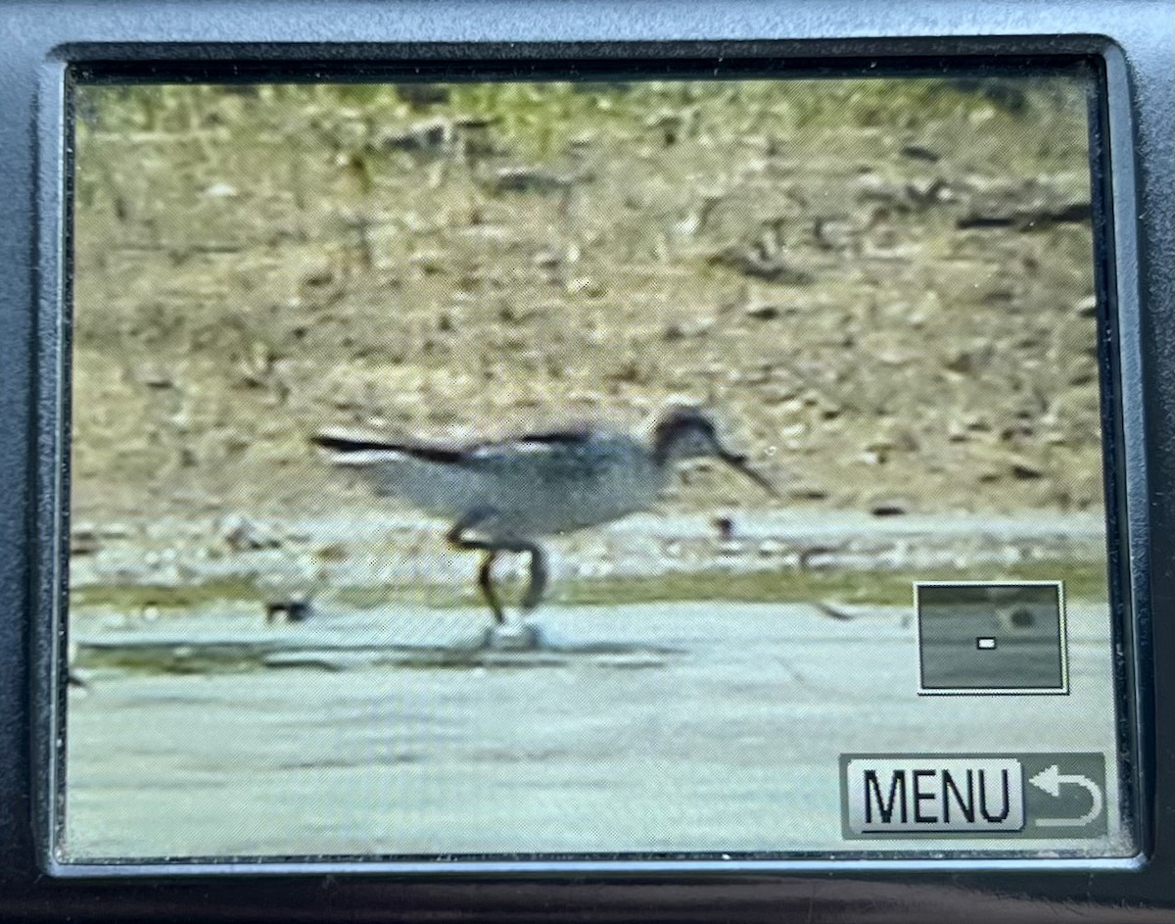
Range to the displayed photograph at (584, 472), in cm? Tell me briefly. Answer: Maybe 10.9 centimetres.
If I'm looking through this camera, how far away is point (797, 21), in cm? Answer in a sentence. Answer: It's about 11.0 centimetres away.
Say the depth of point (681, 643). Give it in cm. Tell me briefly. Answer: About 10.8 centimetres from the camera.
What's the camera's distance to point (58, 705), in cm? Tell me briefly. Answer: Close to 10.8 centimetres.
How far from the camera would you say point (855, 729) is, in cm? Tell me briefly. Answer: Maybe 10.8 centimetres.
